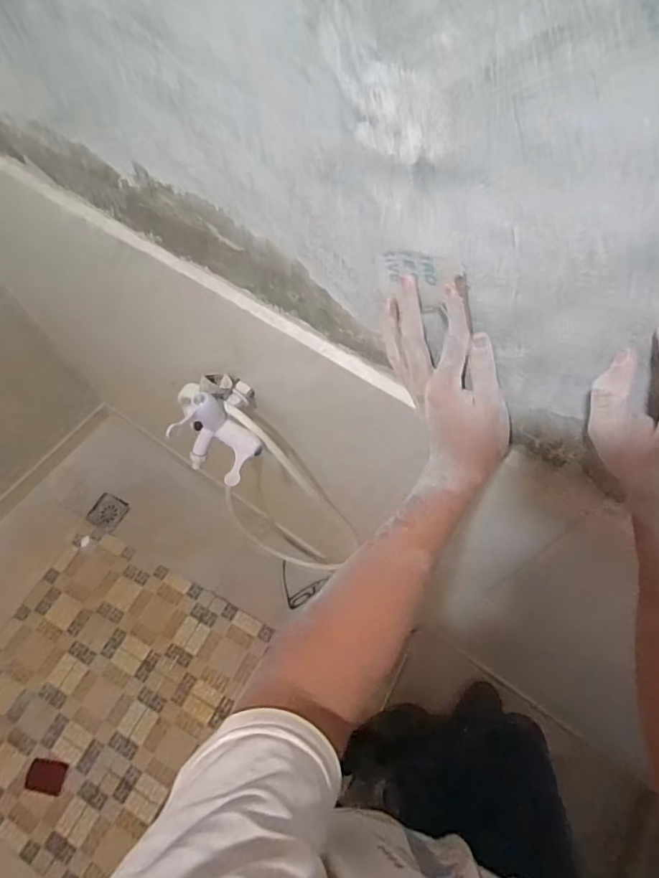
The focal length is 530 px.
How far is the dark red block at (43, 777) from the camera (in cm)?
138.4
